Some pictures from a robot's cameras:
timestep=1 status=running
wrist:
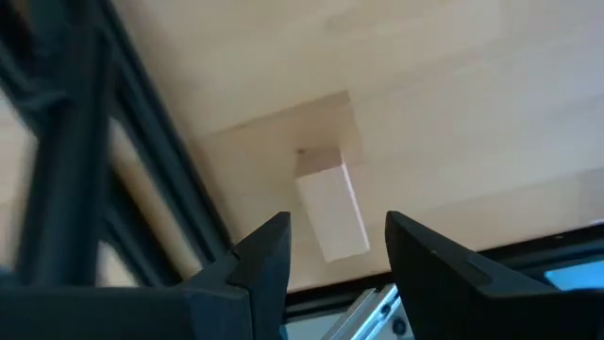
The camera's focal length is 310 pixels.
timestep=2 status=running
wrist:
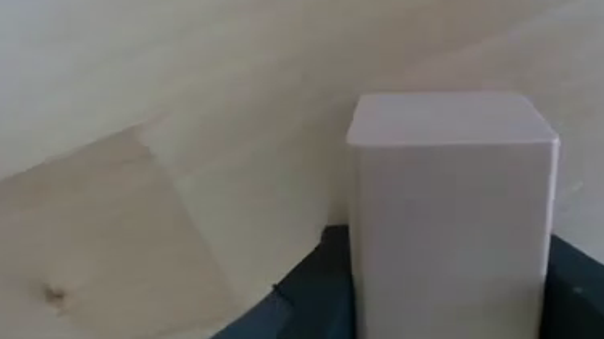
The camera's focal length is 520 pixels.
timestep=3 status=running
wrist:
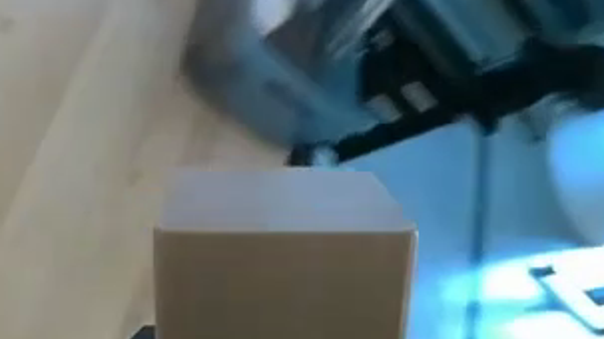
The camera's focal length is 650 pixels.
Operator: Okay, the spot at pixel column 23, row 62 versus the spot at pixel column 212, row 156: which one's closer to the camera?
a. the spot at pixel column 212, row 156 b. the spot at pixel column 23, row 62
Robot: b.
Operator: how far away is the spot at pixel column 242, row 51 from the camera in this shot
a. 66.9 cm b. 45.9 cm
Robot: b.
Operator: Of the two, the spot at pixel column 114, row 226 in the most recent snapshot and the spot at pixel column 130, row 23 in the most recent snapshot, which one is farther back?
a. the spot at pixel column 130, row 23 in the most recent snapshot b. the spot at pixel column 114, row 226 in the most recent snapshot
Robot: a.
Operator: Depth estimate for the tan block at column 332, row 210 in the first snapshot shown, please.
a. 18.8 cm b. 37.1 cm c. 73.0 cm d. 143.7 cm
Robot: a.
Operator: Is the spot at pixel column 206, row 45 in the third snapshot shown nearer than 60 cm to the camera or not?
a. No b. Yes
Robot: b.
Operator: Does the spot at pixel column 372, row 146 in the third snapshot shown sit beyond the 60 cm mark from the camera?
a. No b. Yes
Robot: b.
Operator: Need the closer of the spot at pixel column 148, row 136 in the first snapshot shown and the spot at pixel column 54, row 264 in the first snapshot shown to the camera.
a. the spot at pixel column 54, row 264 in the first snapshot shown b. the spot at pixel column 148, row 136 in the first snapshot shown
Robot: a.
